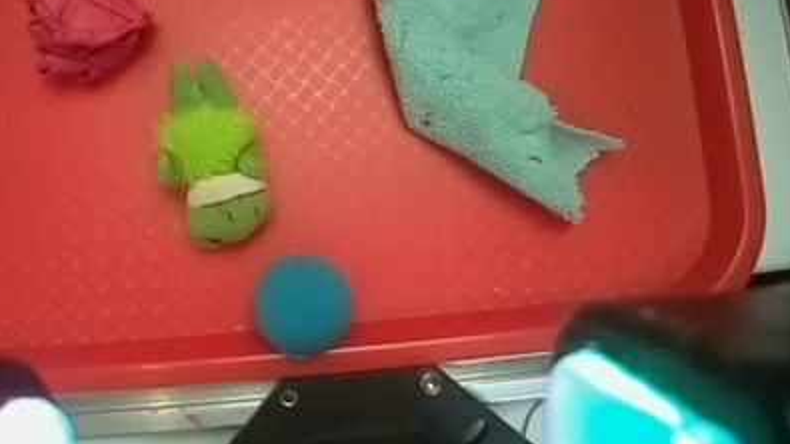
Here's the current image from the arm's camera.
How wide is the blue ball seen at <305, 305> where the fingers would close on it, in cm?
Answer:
4.1 centimeters
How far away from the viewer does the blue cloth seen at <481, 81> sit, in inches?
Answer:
11.3 inches
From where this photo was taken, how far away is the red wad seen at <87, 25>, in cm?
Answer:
27.4 centimeters
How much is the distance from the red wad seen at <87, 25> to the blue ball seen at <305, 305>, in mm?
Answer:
148 millimeters
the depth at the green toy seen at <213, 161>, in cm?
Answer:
27.3 centimeters
